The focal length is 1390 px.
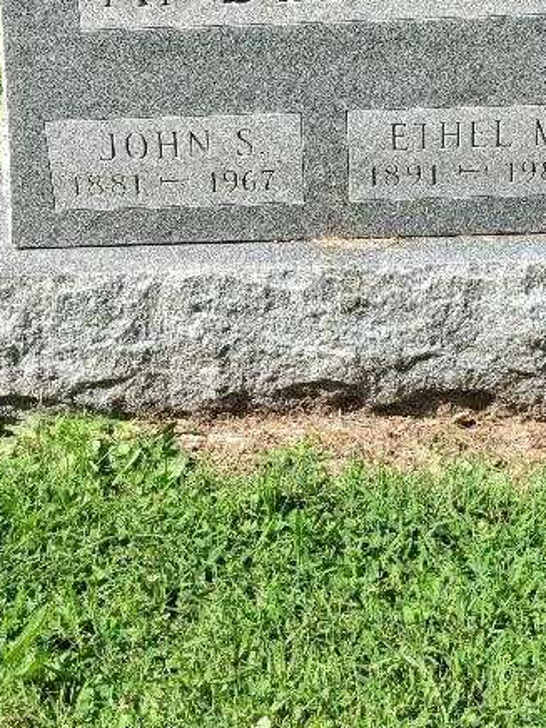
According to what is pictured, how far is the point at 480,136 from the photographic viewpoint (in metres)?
3.31

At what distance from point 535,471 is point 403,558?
50cm

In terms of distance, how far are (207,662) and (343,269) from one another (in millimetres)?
1041

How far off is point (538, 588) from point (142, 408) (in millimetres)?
1135

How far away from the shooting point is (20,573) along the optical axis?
285 centimetres

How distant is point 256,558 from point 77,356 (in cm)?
78

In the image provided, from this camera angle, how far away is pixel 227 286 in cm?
328

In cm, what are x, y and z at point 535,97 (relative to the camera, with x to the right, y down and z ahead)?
(63, -64, 327)

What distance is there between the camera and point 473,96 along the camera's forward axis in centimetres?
328

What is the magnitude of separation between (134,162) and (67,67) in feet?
0.91

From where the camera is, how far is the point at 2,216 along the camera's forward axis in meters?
3.62

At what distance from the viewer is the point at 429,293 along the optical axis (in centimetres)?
326

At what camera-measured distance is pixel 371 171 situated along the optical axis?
3354mm

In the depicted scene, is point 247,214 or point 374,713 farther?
point 247,214

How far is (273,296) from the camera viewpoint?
3.28 metres

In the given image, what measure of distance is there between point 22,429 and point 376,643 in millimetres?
1171

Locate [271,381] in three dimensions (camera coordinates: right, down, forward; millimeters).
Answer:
(-4, 39, 3378)

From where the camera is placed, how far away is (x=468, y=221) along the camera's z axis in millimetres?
3394

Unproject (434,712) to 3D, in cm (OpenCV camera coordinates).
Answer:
(28, 58, 244)

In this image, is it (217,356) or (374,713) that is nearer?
(374,713)

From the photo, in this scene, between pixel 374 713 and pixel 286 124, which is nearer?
pixel 374 713
